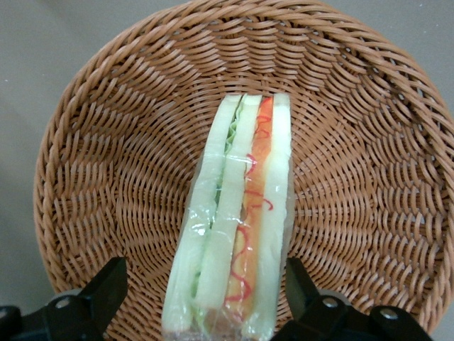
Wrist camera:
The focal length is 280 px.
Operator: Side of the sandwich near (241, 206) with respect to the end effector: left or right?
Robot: Right
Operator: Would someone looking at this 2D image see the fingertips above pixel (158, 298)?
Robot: Yes
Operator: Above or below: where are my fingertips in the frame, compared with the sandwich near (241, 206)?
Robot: Below
